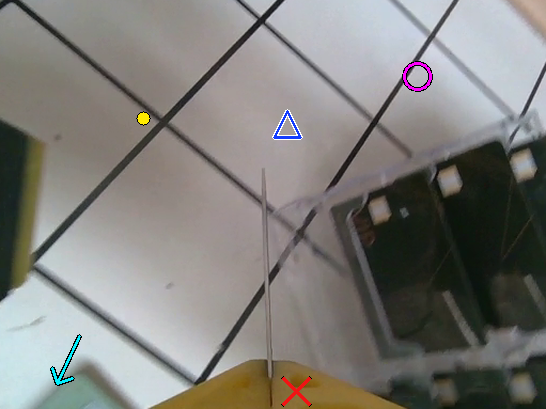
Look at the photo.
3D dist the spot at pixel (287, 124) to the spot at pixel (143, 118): 8.6 cm.
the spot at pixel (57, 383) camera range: 18.2 cm.
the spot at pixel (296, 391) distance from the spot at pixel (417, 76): 29.3 cm.
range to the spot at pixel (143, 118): 23.1 cm.
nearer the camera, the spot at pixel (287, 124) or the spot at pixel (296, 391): The spot at pixel (296, 391).
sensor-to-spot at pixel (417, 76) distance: 31.7 cm.
